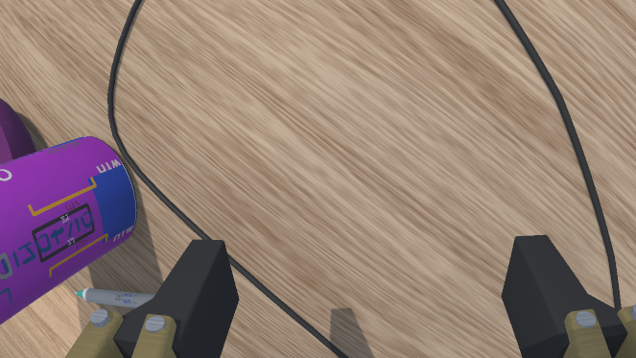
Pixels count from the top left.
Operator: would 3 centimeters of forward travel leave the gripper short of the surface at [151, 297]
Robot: Yep
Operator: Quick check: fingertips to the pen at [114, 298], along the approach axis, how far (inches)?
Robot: 2.9 inches
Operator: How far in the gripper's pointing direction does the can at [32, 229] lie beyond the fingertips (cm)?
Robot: 2.0 centimeters
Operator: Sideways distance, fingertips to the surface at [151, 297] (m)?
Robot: 0.126 meters left
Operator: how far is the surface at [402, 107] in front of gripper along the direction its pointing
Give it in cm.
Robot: 6.6 centimeters
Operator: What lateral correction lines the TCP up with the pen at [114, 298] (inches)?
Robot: 6.2 inches left
